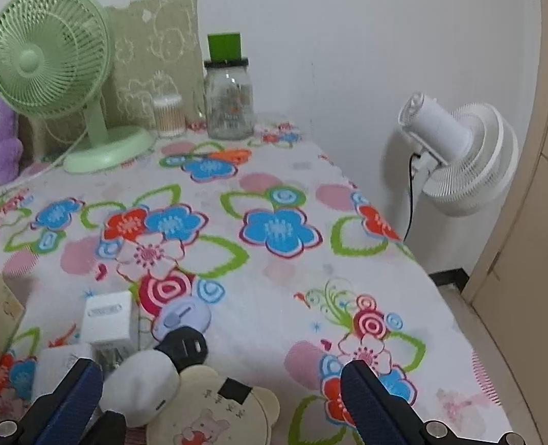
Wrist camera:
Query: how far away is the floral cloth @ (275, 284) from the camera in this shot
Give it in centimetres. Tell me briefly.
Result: 25.4 centimetres.
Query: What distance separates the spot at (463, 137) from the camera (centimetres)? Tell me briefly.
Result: 57.2 centimetres or so.
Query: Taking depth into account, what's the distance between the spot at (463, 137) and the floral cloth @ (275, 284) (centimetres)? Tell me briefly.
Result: It's about 57.5 centimetres.
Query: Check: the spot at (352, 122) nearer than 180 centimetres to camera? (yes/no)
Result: Yes
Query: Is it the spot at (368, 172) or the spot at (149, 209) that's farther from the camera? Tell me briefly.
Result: The spot at (368, 172) is further.
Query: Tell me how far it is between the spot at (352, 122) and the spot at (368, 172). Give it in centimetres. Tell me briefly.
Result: They're about 15.5 centimetres apart.
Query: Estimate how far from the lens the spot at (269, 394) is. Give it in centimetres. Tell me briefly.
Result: I'd say 16.8 centimetres.
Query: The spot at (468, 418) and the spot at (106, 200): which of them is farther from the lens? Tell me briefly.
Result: Looks like the spot at (106, 200).
